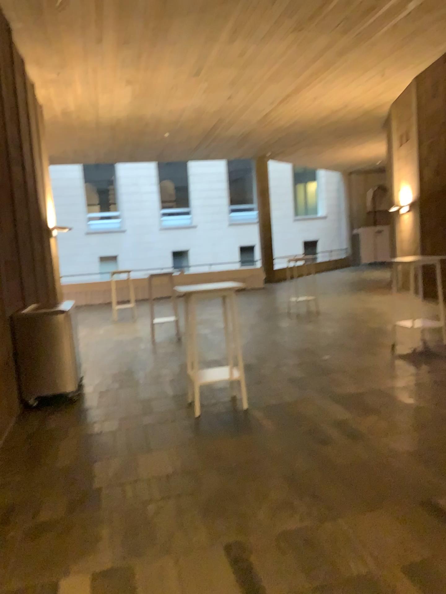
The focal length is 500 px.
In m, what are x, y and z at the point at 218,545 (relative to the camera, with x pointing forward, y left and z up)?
(2.56, 0.02, -1.31)

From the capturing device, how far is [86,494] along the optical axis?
3234mm

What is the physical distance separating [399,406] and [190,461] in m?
1.98

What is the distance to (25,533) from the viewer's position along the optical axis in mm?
2840

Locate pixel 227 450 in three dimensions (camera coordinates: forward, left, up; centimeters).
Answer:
(378, -4, -122)

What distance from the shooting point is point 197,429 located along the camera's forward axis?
4.26 metres

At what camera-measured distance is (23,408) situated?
5.00 m

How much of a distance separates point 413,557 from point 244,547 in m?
0.82

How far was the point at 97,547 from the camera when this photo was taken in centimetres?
262

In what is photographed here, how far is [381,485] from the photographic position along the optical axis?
3.06 metres

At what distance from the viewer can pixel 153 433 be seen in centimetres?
422

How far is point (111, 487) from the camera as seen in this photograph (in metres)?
3.30

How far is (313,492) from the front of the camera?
9.99 feet

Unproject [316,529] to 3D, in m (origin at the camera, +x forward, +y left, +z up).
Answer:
(2.64, -0.50, -1.27)
